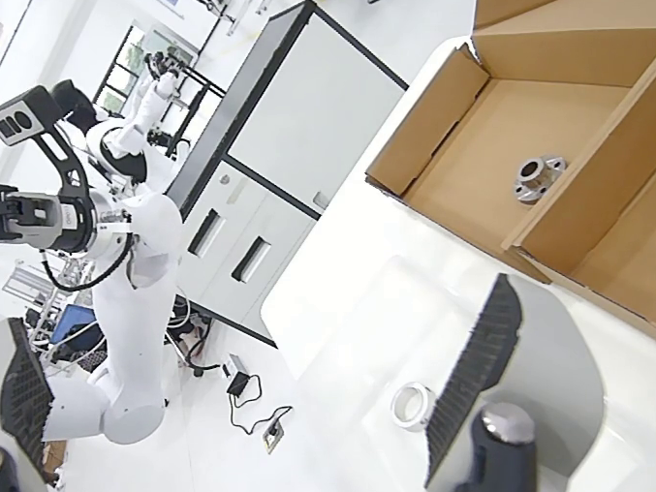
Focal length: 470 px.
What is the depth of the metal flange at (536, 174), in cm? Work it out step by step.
Physical size: about 5.0 cm
Edge pixels: (517, 198), (550, 158)
Apparent size = sqrt((550 - 517)^2 + (198 - 158)^2) = 52 px
Distance from the camera = focal length * physical size / apparent size = 470 * 5.0 / 52 = 45.2 cm
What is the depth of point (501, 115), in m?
0.574
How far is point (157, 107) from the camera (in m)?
1.698
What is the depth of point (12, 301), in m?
5.408
